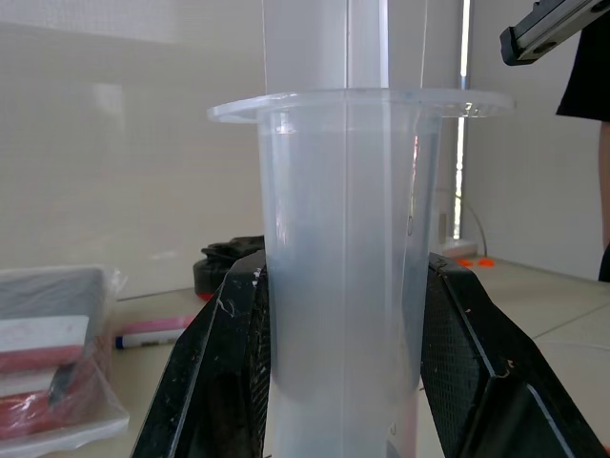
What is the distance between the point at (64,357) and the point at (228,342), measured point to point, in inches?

Roughly 12 inches in a straight line.

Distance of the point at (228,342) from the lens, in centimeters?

Around 6 centimeters.

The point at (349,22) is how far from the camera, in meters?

I'd say 0.08 meters.

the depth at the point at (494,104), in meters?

0.07 meters from the camera.

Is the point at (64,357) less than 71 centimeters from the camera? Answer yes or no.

yes

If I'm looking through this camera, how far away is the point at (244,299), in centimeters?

7 centimeters.

